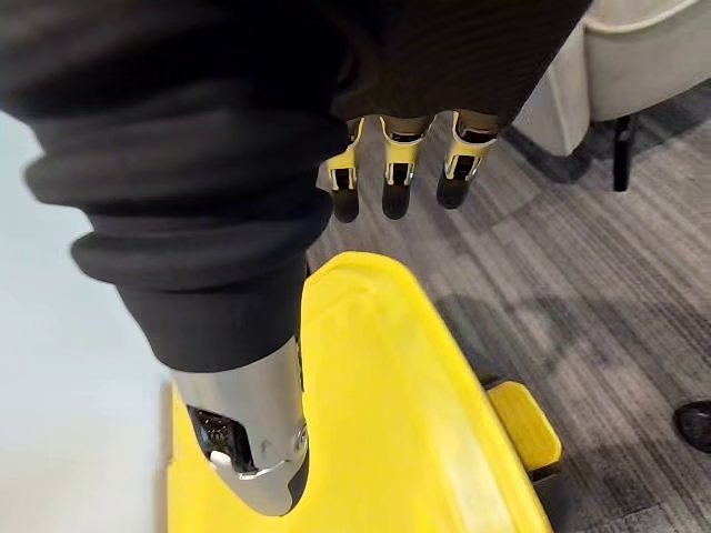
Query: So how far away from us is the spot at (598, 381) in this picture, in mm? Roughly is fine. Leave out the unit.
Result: 487
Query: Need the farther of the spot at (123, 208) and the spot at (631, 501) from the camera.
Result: spot at (631, 501)
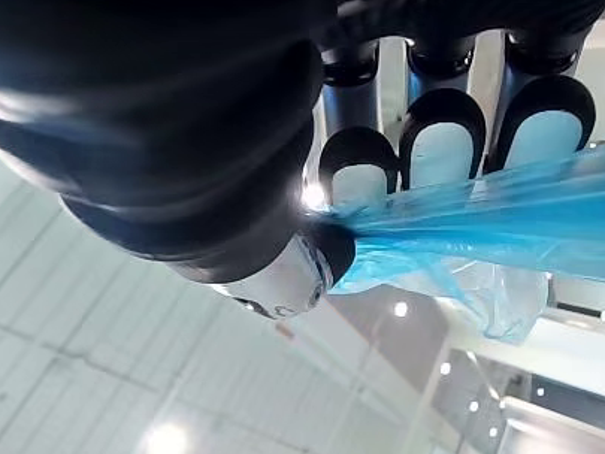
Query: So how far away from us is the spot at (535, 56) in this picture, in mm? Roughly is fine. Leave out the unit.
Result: 89
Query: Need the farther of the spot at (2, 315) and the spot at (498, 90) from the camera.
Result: spot at (2, 315)
